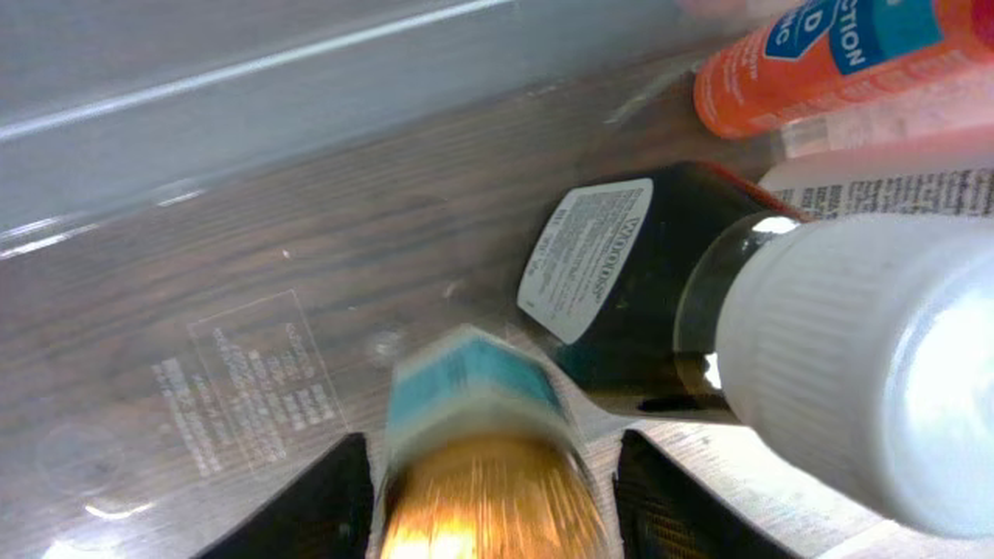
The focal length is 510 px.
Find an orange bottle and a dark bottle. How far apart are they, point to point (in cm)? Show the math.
Orange bottle: at (847, 52), depth ≈ 10.7 cm
Dark bottle: at (649, 239), depth ≈ 9.3 cm
Difference across the image ≈ 6.3 cm
Depth difference = 10.7 - 9.3 = 1.4 cm
Distance = √(difference across the image² + depth difference²) = √(6.3² + 1.4²) = 6.5 cm
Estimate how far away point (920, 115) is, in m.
0.178
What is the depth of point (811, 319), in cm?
5.7
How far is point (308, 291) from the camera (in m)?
0.145
